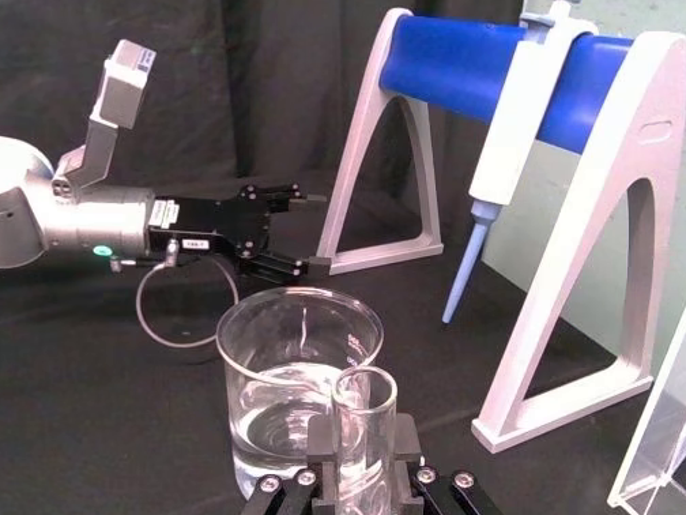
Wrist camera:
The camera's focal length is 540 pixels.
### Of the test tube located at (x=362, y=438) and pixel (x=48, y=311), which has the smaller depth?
The test tube located at (x=362, y=438)

